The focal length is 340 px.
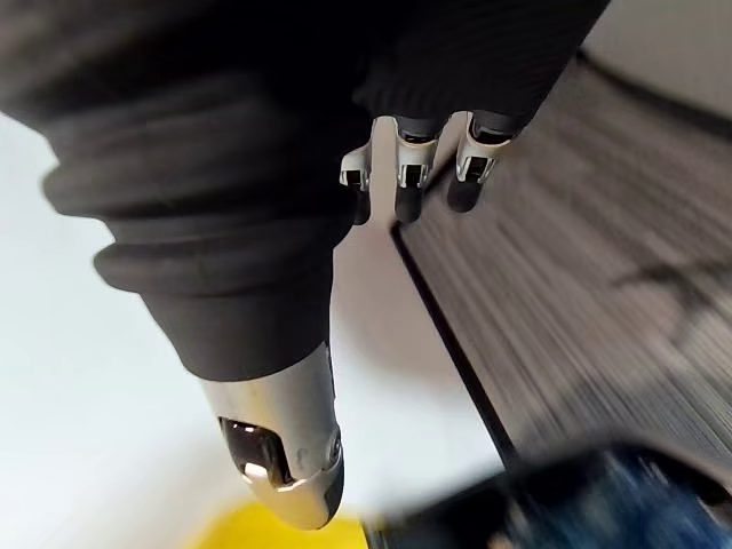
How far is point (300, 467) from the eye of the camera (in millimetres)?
74

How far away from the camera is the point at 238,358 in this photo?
0.210ft

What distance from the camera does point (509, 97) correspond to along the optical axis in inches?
2.82

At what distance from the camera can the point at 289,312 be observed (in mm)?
64

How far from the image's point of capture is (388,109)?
7.5 centimetres

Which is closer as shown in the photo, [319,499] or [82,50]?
[82,50]

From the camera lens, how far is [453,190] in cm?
19.3

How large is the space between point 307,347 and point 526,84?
0.07 m

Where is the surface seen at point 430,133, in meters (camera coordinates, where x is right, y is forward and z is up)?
(0.030, 0.140, 0.063)

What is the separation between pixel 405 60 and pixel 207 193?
0.04 metres

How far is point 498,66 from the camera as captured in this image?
63 mm

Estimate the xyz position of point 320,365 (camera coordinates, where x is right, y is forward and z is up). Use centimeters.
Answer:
(-0.8, 7.6, -1.7)

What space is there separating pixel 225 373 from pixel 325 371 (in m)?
0.02

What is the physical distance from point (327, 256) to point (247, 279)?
1.6 centimetres

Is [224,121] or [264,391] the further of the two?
[264,391]

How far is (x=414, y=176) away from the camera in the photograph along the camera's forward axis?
180mm

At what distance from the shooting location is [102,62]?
3.7 centimetres

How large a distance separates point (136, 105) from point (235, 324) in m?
0.03

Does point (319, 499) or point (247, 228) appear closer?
point (247, 228)

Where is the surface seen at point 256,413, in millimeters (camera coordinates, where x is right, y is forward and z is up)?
(-20, 69, -25)

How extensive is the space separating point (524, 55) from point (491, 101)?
0.01m
